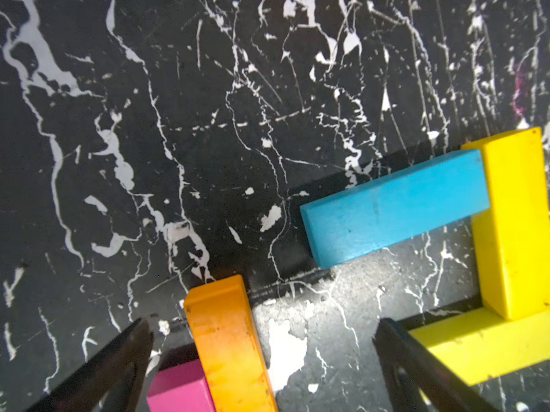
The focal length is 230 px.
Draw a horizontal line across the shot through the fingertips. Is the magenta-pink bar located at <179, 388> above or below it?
The magenta-pink bar located at <179, 388> appears below the fingertips in the shot.

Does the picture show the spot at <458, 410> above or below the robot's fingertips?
In the picture, the spot at <458, 410> is below the robot's fingertips.

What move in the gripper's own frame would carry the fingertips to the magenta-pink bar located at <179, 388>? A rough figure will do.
42 millimeters left, 38 millimeters down and 1 millimeter back to get there.

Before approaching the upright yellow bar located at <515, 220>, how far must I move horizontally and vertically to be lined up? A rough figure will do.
The offset is 123 millimeters right and 29 millimeters up.

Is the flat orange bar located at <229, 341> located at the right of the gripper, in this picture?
No

